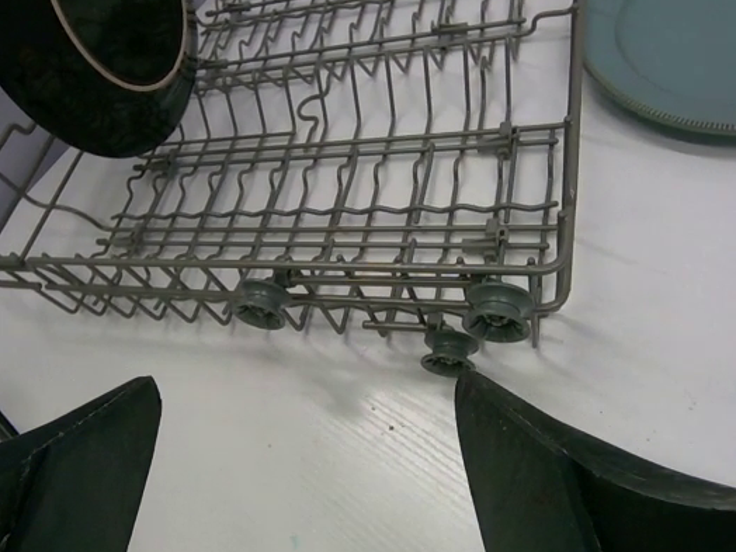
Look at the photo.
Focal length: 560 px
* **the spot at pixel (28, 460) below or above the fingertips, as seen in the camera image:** below
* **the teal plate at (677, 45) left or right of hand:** right
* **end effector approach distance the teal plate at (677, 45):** 292 mm
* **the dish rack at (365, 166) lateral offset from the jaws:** 37 mm right
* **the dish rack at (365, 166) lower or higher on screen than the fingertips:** higher
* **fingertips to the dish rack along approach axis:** 277 mm
